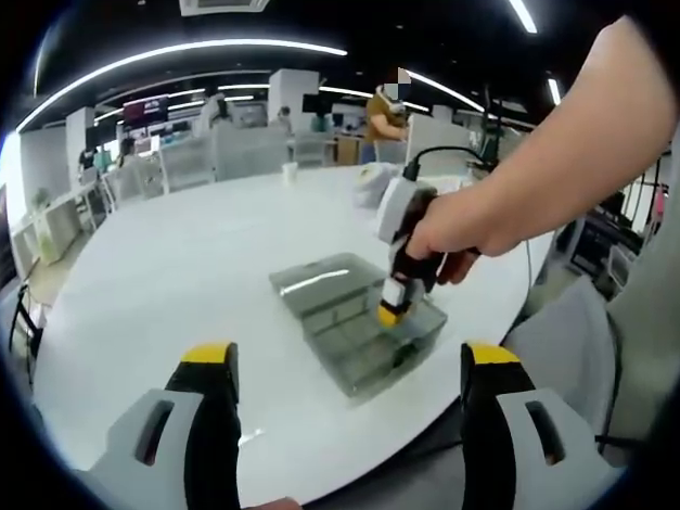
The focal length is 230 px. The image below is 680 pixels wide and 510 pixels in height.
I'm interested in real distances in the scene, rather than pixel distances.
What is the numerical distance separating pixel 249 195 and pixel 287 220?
30.2cm

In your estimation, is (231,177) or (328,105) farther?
(328,105)

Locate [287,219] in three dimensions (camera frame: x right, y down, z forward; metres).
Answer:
(-0.146, -0.098, 0.629)

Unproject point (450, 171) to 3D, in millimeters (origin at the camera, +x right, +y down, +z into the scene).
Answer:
(789, -589, 1435)

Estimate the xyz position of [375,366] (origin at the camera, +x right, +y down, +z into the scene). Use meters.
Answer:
(0.044, 0.141, 0.265)

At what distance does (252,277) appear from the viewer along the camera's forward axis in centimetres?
40.6

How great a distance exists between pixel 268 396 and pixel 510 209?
0.982ft

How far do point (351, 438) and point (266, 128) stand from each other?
4.656 feet

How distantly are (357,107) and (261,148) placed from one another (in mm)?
4462

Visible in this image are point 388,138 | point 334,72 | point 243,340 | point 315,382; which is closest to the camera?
point 315,382

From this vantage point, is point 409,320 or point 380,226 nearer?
point 380,226

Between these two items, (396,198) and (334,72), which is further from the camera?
(334,72)

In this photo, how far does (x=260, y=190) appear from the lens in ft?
2.85

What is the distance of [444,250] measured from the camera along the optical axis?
187mm

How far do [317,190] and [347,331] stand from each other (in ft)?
2.20

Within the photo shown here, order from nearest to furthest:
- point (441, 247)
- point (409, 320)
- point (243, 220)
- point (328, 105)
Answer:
point (441, 247) → point (409, 320) → point (243, 220) → point (328, 105)

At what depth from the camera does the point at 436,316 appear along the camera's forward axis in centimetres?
28.6

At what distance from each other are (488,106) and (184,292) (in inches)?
90.64

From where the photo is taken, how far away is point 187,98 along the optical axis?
3.36 metres

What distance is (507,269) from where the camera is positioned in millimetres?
454

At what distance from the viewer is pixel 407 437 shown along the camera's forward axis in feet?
0.59

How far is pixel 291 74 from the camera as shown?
3.67m

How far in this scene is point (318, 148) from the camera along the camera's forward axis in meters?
2.94
